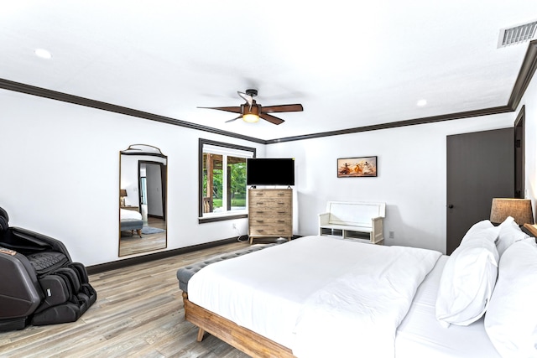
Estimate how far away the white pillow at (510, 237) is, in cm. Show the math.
Edges: (498, 255), (528, 235)
Physical size ≈ 24.7 cm
Size in the image = sqrt((528 - 498)^2 + (255 - 235)^2) = 36 px
Focal length ≈ 280 px
Distance = focal length * physical size / size in the image = 280 * 24.7 / 36 = 192.1 cm
